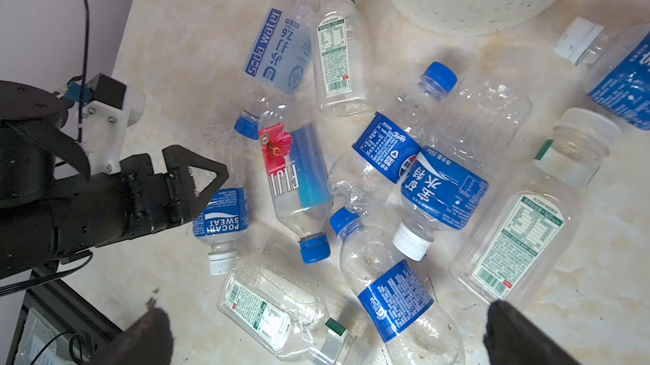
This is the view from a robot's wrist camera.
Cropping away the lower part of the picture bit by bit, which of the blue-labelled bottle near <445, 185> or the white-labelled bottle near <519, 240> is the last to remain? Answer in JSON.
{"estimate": "the blue-labelled bottle"}

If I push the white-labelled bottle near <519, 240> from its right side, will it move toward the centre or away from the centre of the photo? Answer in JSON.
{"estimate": "toward the centre"}

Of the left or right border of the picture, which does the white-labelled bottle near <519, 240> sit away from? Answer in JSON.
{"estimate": "left"}

